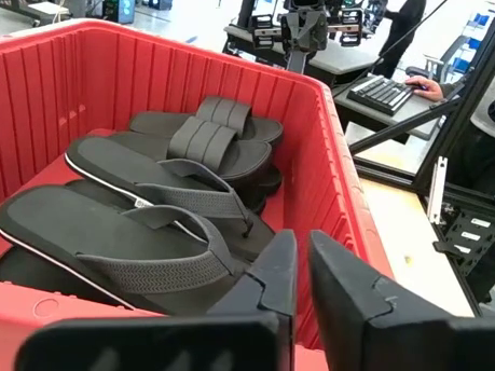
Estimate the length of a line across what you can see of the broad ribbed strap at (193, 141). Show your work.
Actual size ≈ 7.7 cm
Endpoints: (174, 135), (226, 151)
Size in pixels = √((226 − 174)² + (151 − 135)²) = 54 px
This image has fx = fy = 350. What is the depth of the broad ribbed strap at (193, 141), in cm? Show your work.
Distance from the camera = focal length × actual size / size in pixels = 350 × 7.7 / 54 = 49.9 cm
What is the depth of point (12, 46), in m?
0.436
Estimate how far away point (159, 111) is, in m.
0.658
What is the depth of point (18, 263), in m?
0.335
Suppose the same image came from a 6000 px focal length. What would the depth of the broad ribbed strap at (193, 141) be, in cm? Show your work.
Distance from the camera = focal length × actual size / size in pixels = 6000 × 7.7 / 54 = 855.6 cm
